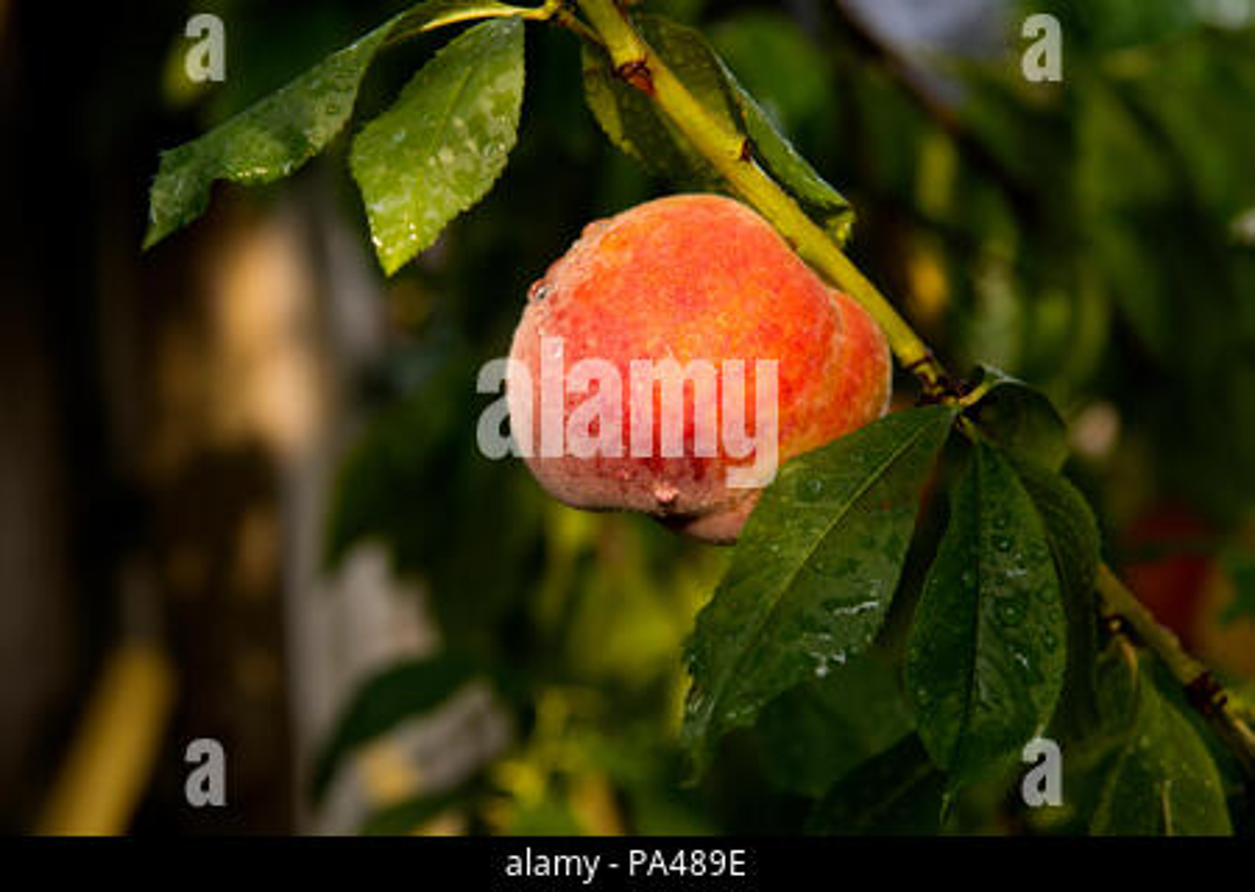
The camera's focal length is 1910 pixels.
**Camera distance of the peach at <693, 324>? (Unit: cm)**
roughly 35.5 cm

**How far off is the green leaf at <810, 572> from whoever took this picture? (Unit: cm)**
roughly 34.0 cm

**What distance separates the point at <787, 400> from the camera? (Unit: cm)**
roughly 36.3 cm

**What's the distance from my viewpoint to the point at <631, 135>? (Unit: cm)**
roughly 38.5 cm

